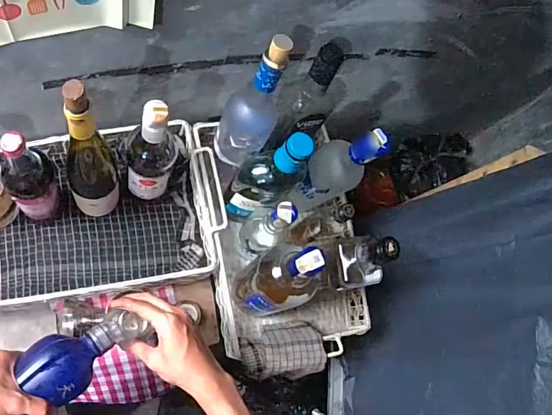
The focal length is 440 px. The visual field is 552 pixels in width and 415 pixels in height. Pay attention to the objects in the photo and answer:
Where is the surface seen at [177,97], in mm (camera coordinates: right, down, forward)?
(-143, -171, 650)

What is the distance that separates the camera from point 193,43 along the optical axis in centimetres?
53.8

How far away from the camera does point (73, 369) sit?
425mm

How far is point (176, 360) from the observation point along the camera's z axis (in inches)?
18.32

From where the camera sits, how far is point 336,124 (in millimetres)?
936

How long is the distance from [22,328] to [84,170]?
0.947 feet

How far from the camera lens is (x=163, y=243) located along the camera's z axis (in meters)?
0.708

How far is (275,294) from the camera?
57.7cm

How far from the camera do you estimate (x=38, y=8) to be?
37.2 cm

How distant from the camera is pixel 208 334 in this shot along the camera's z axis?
2.249 feet

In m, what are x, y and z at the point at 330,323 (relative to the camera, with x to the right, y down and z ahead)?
(0.106, 0.203, 0.778)

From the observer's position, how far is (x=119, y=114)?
24.89 inches

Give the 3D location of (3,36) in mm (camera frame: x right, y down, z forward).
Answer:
(-276, -200, 385)

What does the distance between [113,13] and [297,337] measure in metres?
0.518
